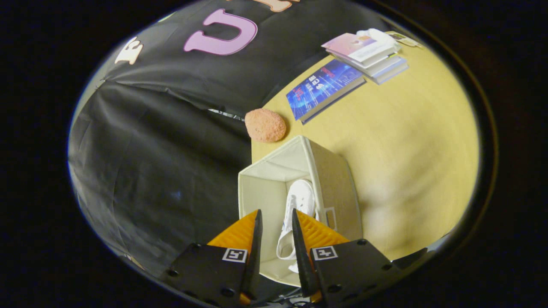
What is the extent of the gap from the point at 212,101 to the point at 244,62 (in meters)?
0.320

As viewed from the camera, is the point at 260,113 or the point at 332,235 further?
the point at 260,113

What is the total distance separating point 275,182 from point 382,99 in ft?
1.239

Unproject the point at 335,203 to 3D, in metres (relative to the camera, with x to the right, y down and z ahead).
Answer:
(0.080, 0.069, 0.172)

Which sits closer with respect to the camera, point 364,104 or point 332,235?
point 332,235

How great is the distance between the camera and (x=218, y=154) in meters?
0.662

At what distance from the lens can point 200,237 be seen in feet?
1.377

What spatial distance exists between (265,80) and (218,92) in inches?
10.82

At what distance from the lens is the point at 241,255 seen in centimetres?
6.2

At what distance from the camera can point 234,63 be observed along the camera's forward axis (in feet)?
1.740

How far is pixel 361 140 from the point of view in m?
0.277

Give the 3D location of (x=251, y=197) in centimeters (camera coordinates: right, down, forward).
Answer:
(-5.8, 9.6, 29.8)

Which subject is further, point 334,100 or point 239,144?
point 239,144

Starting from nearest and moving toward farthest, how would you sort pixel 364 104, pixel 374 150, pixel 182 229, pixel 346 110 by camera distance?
pixel 374 150, pixel 364 104, pixel 346 110, pixel 182 229

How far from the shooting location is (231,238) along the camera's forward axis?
0.287 ft

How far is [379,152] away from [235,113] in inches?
31.50

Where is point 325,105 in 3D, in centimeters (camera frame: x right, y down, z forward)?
(14.1, -18.6, 37.1)

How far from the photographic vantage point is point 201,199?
510 millimetres

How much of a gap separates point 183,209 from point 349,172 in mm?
593

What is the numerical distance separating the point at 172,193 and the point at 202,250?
541 millimetres

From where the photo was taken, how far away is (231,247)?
0.075m

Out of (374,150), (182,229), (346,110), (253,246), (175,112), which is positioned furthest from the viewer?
(175,112)

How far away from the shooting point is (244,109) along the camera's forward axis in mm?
791
